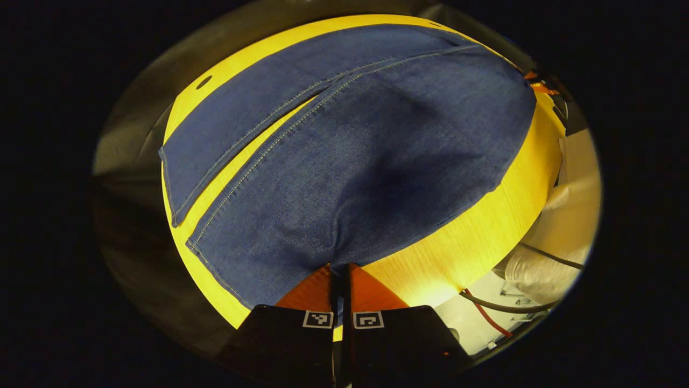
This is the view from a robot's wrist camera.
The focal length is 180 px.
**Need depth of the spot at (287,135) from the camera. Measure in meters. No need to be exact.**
About 0.15 meters.

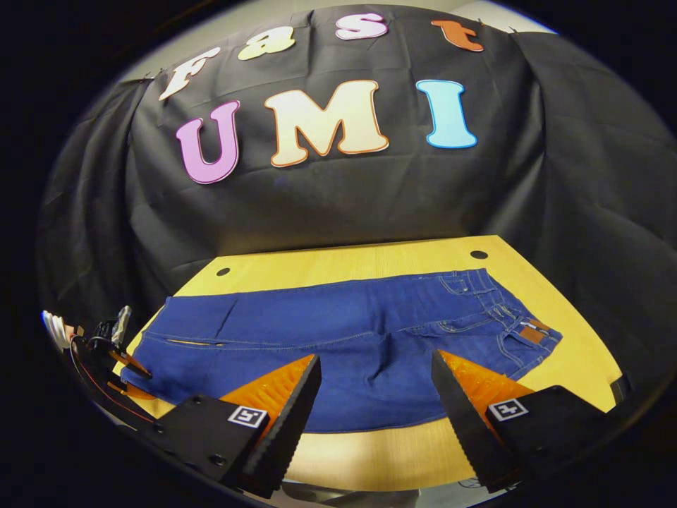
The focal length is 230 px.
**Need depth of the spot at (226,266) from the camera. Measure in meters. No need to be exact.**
About 0.77 meters.

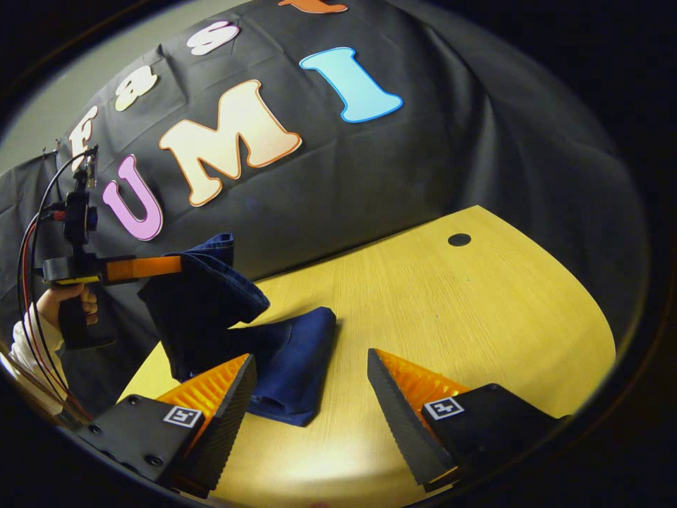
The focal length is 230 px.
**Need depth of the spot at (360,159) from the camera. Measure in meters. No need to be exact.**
About 0.50 meters.

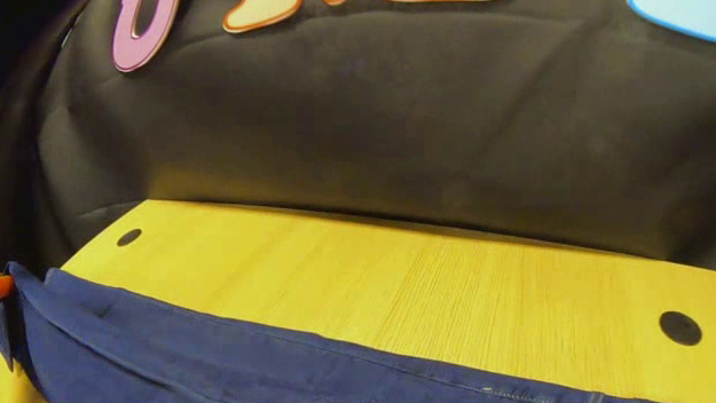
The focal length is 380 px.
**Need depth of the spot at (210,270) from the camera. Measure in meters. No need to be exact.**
About 0.47 meters.

